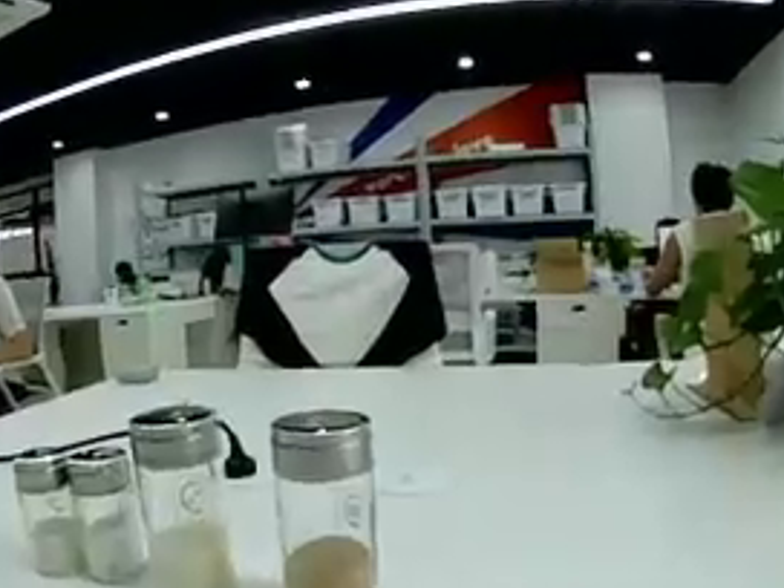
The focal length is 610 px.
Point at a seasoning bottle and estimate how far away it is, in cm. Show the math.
Location: (321, 445)
Edges: (281, 527), (374, 522)
Span in the image = √((374 − 281)² + (527 − 522)²) = 93 px
Actual span ≈ 4.9 cm
Depth = focal length × actual span / span in the image = 610 × 4.9 / 93 = 32.1 cm
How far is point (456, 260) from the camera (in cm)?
253.3
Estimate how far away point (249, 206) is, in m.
4.080
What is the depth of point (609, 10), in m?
3.792
